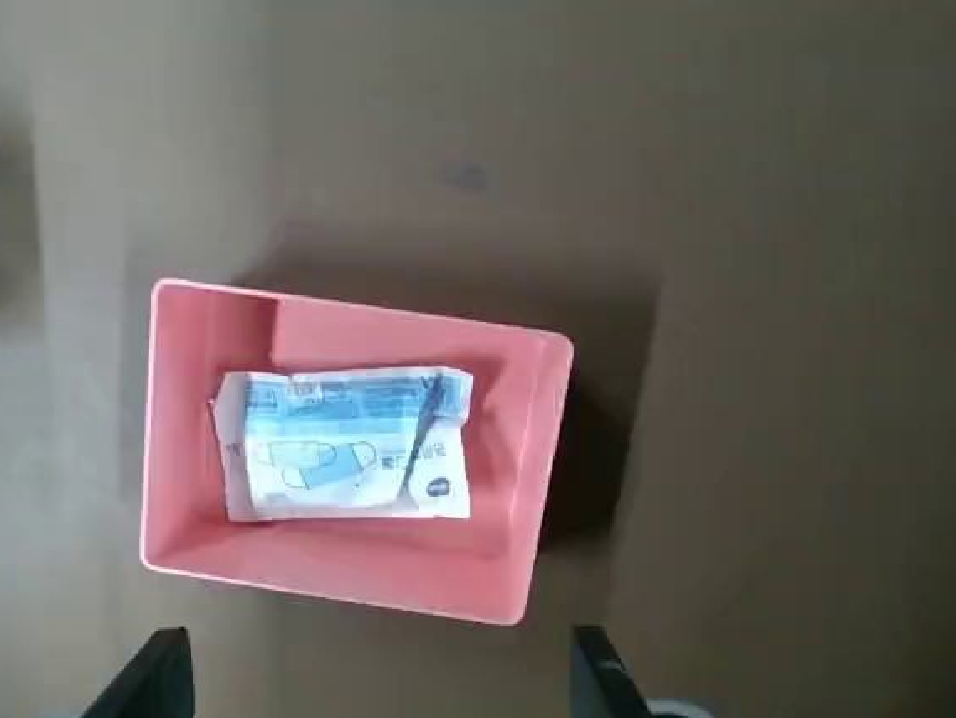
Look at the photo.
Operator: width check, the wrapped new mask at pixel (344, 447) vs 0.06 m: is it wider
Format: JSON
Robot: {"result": true}
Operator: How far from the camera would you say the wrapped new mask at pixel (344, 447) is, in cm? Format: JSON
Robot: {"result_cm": 58.4}
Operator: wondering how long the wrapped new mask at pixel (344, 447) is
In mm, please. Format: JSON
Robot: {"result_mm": 223}
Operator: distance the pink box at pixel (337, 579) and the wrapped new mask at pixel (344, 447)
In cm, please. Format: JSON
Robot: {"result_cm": 11.5}
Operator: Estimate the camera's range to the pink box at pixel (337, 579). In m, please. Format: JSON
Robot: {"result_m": 0.555}
